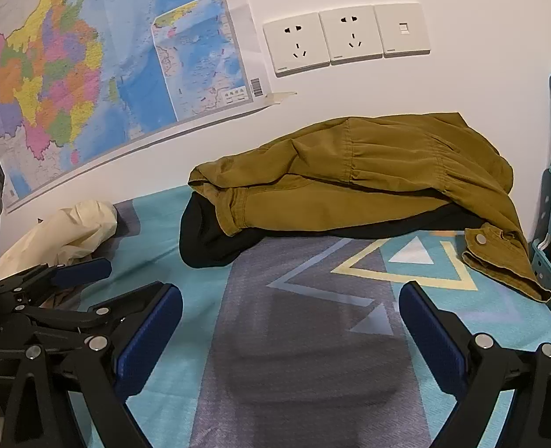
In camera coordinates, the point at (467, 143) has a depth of 282 mm.
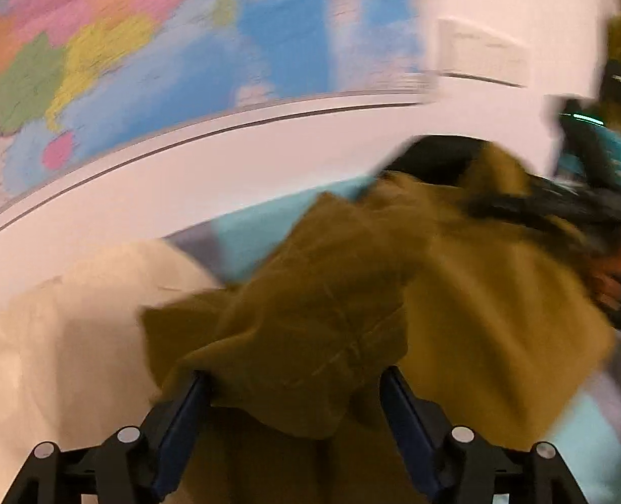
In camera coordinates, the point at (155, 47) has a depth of 197 mm.
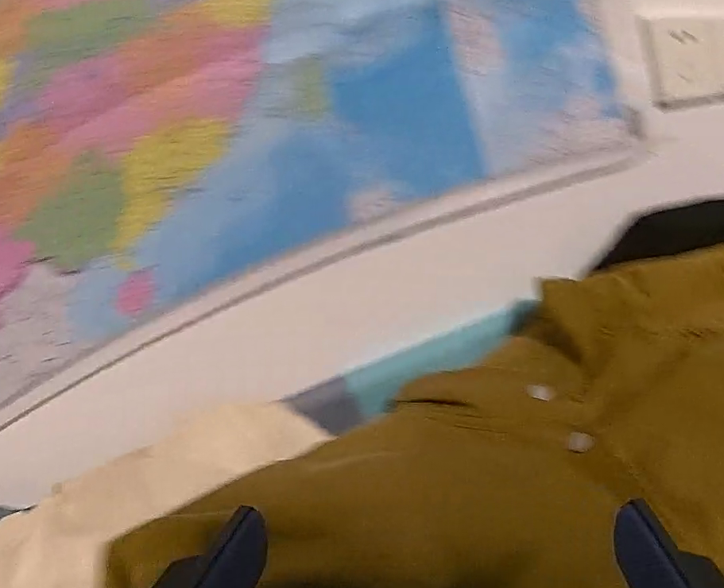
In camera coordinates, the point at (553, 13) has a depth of 327 mm.
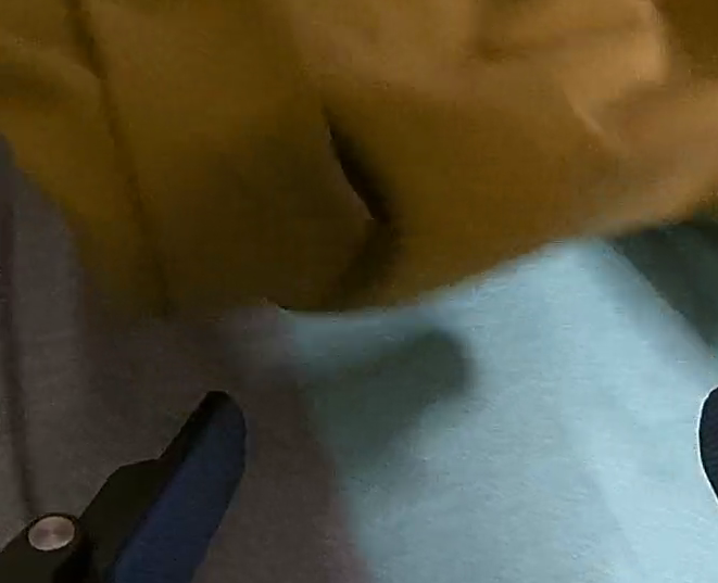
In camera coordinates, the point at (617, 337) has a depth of 171 mm.
